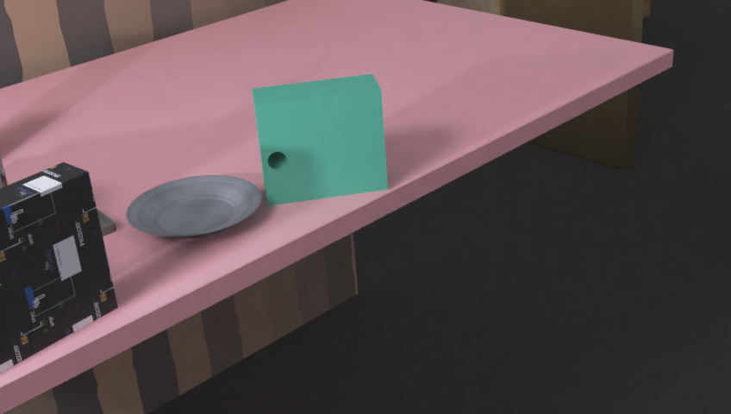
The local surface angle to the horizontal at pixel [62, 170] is 0°.
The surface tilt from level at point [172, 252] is 0°.
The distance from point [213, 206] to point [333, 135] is 16 cm.
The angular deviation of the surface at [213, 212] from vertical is 90°.
